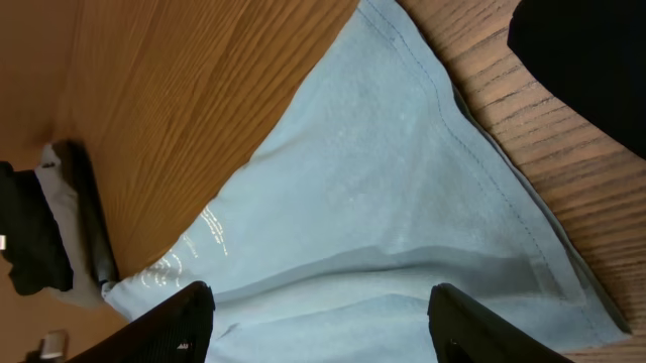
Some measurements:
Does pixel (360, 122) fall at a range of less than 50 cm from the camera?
Yes

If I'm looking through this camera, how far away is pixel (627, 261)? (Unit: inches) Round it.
About 5 in

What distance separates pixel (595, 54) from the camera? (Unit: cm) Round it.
About 12 cm

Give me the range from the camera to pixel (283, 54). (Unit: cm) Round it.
About 23 cm

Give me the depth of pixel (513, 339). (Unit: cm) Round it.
About 6 cm

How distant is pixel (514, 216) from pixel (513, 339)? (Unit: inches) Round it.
About 4 in

